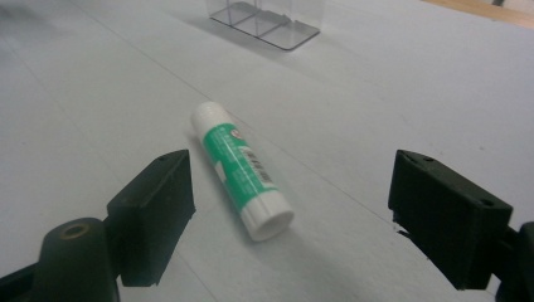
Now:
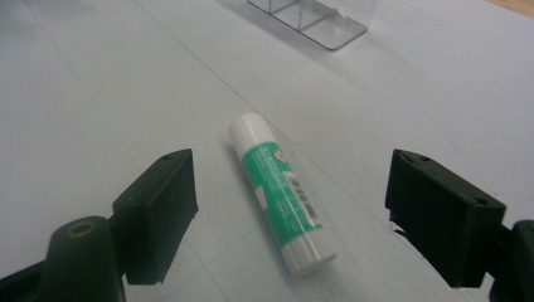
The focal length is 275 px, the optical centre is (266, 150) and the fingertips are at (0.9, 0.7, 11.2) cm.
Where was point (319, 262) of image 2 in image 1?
[273, 218]
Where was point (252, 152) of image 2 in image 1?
[210, 133]
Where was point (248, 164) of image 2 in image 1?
[208, 144]
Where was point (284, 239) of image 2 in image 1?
[241, 204]
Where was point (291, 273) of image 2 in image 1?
[251, 236]
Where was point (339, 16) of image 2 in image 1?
[290, 21]
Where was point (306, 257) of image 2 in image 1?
[261, 214]
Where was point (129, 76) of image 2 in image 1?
[99, 87]
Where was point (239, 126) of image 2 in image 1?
[199, 113]
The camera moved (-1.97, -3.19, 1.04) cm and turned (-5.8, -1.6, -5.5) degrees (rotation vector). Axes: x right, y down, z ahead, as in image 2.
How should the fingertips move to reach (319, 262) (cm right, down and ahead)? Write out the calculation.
In image 1: (273, 218)
Lens distortion: small
Corrected for the turn = (273, 218) rotated by (5.8, 1.6, 5.5) degrees = (275, 190)
Shift in y = 190 − 262 = -72 px
Pixels from centre = 190 − 150 = 40 px
Depth = (focal length × move down − pixels from centre × move ahead) / shift = (275 × (-3.19) − 40 × 1.04) / (-72) = (-877.25 − 41.6) / (-72) = -918.85 / (-72) = 12.8 cm
Right of the camera = (x − centre x) × depth / focal length = (319 − 266) × 12.8 / 275 = 2.5 cm
Down from the camera = (y − centre y) × depth / focal length = (262 − 150) × 12.8 / 275 = 5.2 cm
Offset = (right, down, depth) − fingertips = (2.5, 5.2, 12.8) − (0.9, 0.7, 11.2) = (1.6, 4.5, 1.6) cm
Would closing now pinch that exact spot? no
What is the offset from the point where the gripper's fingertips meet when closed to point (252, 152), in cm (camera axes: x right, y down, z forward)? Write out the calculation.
In image 1: (210, 133)
Lens distortion: small
Corrected for the turn = (210, 133) rotated by (5.8, 1.6, 5.5) degrees = (221, 100)
Shift in y = 100 − 152 = -52 px
Pixels from centre = 100 − 150 = -50 px
Depth = (focal length × move down − pixels from centre × move ahead) / shift = (275 × (-3.19) − (-50) × 1.04) / (-52) = (-877.25 − (-52)) / (-52) = -825.25 / (-52) = 15.9 cm
Right of the camera = (x − centre x) × depth / focal length = (252 − 266) × 15.9 / 275 = -0.8 cm
Down from the camera = (y − centre y) × depth / focal length = (152 − 150) × 15.9 / 275 = 0.1 cm
Offset = (right, down, depth) − fingertips = (-0.8, 0.1, 15.9) − (0.9, 0.7, 11.2) = (-1.7, -0.6, 4.7) cm
Would closing now pinch that exact spot? no
